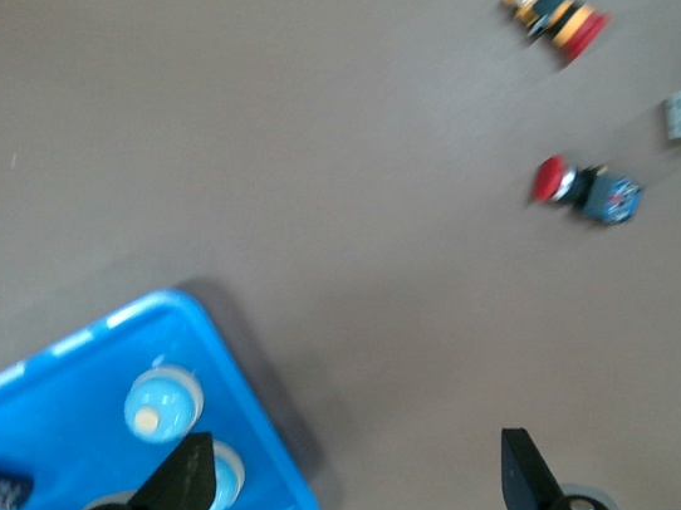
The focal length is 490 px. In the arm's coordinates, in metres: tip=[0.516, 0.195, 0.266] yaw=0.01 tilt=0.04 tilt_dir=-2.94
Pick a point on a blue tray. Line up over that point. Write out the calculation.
Blue tray: at (55, 430)
Where the gripper would land: (386, 291)
Error right in the picture ≈ -0.309 m
Error up in the picture ≈ -0.130 m
Picture right, in the arm's axes = (cos(yaw), sin(yaw)) = (cos(0.01), sin(0.01)) = (1.000, 0.010)
Picture up, in the arm's axes = (-sin(yaw), cos(yaw)) = (-0.010, 1.000)
Move = error right × picture right + error up × picture up = -0.309 × (1.000, 0.010) + (-0.130) × (-0.010, 1.000) = (-0.308, -0.133) m
Target = tip + move = (0.516, 0.195) + (-0.308, -0.133) = (0.208, 0.062) m
Length of the move = √((-0.308)² + (-0.133)²) = 0.335 m
Lined up before moving (within 0.02 m)? 0.335 ≥ 0.02, so no
